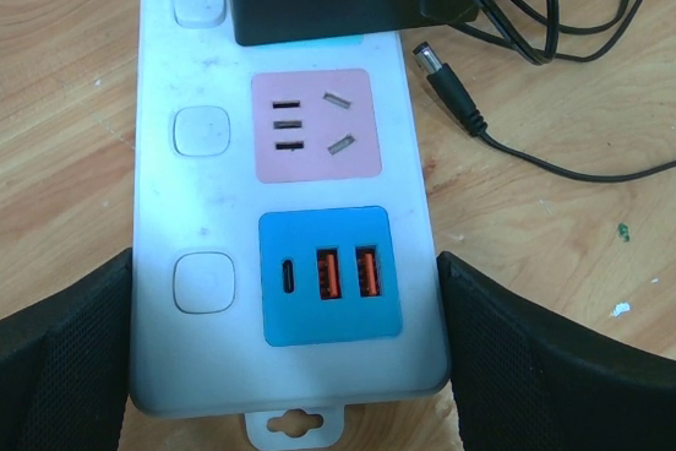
From the viewpoint of someone looking back toward the camera, is the white power strip on their right or left?
1: right 2: left

1

If a tool must reach the white power strip from the side not facing the blue USB block near (331, 276), is that right or left, from the camera's view?
1: right 2: left

2

